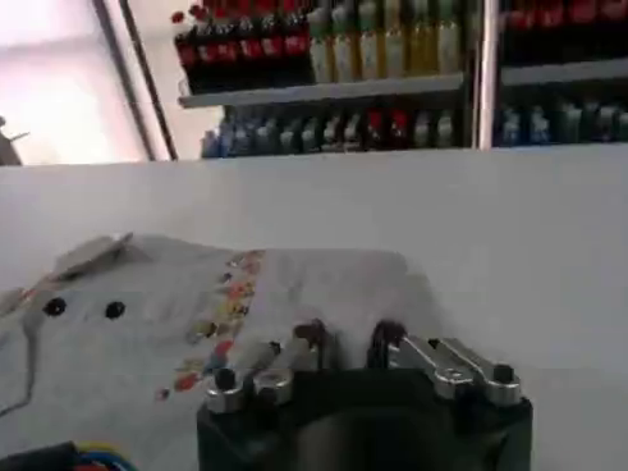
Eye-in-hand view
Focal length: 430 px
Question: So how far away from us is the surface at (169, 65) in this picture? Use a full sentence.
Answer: Looking through the camera, the surface at (169, 65) is about 204 cm away.

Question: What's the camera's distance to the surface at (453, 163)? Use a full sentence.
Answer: The distance from the camera to the surface at (453, 163) is 49 cm.

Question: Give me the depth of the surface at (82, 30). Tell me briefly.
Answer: The surface at (82, 30) is at a depth of 205 cm.

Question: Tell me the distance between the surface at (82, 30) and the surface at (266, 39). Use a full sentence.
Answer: Measured point to point, the surface at (82, 30) and the surface at (266, 39) are 130 cm apart.

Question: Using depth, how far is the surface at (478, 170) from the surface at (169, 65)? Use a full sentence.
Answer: From the surface at (478, 170) to the surface at (169, 65) it is 194 cm.

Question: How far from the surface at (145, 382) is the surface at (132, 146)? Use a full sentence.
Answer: In the real scene, the surface at (132, 146) and the surface at (145, 382) are separated by 231 cm, point to point.

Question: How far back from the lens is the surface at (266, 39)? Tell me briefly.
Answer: The depth of the surface at (266, 39) is 125 cm.

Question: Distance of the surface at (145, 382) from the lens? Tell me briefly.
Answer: The surface at (145, 382) is at a depth of 26 cm.

